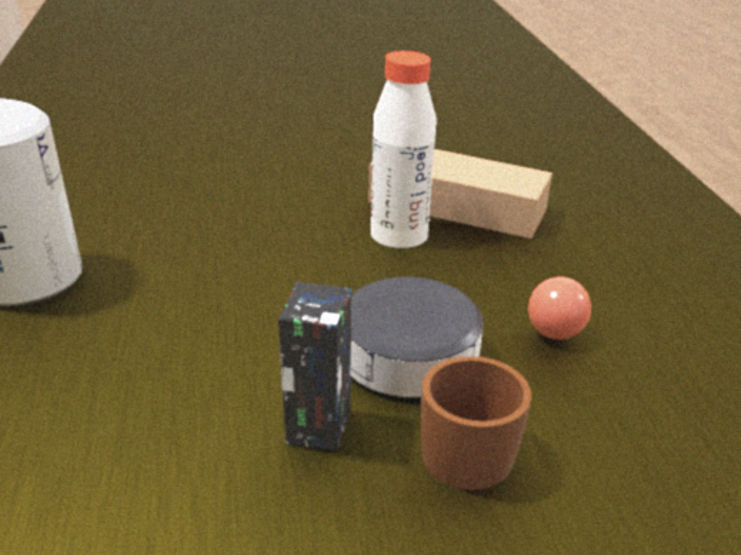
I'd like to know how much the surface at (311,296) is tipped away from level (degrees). 0
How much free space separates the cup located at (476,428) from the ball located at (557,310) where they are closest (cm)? 8.7
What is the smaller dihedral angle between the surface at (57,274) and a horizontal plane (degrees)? 90
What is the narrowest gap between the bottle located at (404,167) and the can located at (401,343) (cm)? 9.6
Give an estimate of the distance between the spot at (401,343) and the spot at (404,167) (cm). 17.3
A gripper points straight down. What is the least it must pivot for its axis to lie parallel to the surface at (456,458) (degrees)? 4
